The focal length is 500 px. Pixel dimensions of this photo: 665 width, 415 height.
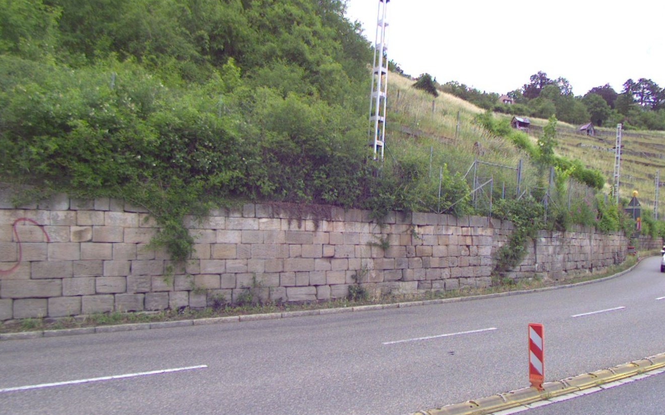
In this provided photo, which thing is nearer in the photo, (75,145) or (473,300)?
(75,145)

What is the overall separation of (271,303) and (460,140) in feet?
54.5

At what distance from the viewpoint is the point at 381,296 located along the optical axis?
12297 mm

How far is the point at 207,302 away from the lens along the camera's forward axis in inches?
393

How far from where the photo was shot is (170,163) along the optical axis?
10.6 meters

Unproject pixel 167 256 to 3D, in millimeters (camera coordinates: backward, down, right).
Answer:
(-9682, 918, -3221)

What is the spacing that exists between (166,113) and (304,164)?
3.43 metres

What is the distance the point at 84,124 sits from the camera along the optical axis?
894 centimetres

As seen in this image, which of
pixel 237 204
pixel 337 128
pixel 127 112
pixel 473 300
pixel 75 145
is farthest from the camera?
pixel 473 300

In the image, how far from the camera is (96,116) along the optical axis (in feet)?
30.0

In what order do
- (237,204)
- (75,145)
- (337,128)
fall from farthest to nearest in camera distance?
(337,128) > (237,204) > (75,145)

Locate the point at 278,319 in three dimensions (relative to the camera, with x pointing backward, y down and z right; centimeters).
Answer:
(-981, 215, -108)

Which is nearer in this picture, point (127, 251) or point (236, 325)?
point (127, 251)

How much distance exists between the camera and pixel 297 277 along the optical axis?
444 inches

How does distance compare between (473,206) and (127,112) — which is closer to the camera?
(127,112)

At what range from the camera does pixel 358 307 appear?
11.4 meters

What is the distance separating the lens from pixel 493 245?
16.8 metres

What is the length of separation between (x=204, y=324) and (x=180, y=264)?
4.54 ft

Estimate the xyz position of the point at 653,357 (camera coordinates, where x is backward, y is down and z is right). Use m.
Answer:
(-6.48, 1.91, 4.26)

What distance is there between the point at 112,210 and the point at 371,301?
605cm

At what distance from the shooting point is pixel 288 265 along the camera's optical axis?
36.6ft

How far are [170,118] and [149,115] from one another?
39 centimetres

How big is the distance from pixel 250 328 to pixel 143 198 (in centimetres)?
322
